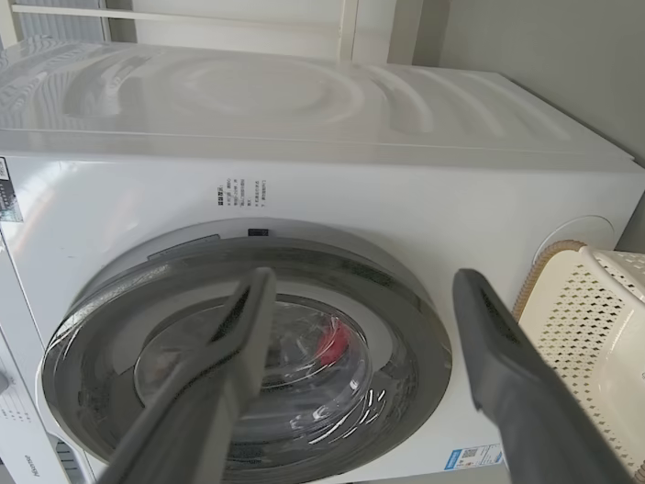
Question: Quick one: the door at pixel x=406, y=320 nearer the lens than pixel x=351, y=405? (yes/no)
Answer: Yes.

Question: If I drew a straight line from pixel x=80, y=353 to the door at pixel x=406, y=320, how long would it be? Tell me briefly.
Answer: I get 34.9 centimetres.

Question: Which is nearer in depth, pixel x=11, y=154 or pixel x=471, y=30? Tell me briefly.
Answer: Pixel x=11, y=154 is closest.

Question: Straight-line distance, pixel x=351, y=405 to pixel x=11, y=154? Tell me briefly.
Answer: roughly 52.0 centimetres

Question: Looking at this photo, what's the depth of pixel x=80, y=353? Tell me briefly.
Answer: The depth is 48.3 centimetres.

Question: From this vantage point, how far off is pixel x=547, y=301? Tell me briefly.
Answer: 56.2 centimetres from the camera.

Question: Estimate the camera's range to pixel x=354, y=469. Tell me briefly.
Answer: It's about 76.4 centimetres away.

